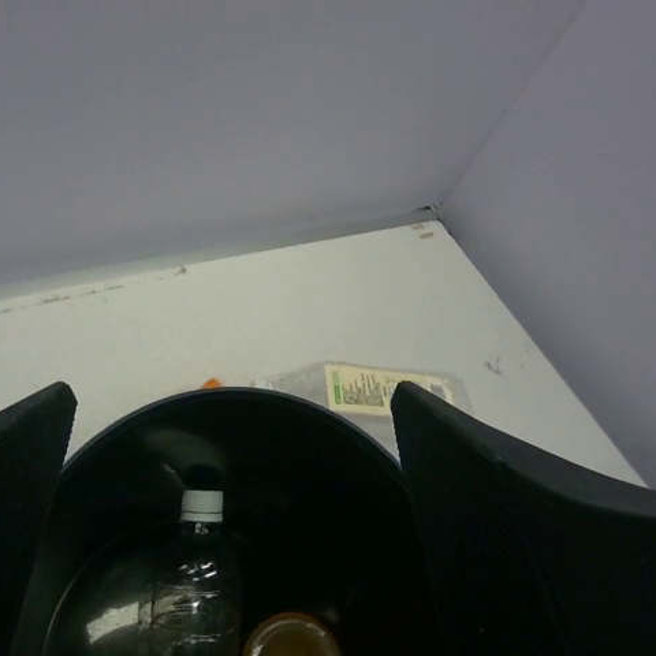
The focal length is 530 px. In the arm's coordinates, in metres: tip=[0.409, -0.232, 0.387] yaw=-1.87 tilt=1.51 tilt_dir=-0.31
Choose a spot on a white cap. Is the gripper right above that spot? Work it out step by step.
White cap: at (202, 506)
Where the gripper would land: (140, 618)
Error right in the picture ≈ 0.032 m
Error up in the picture ≈ 0.066 m
Picture right, in the arm's axes = (cos(yaw), sin(yaw)) = (cos(-1.87), sin(-1.87)) = (-0.295, -0.956)
Picture up, in the arm's axes = (-sin(yaw), cos(yaw)) = (0.956, -0.295)
Move = error right × picture right + error up × picture up = 0.032 × (-0.295, -0.956) + 0.066 × (0.956, -0.295) = (0.054, -0.050) m
New position = tip + move = (0.409, -0.232) + (0.054, -0.050) = (0.463, -0.282) m
Length of the move = √(0.054² + (-0.050)²) = 0.074 m
Lined up (within 0.02 m)? 0.074 ≥ 0.02, so no
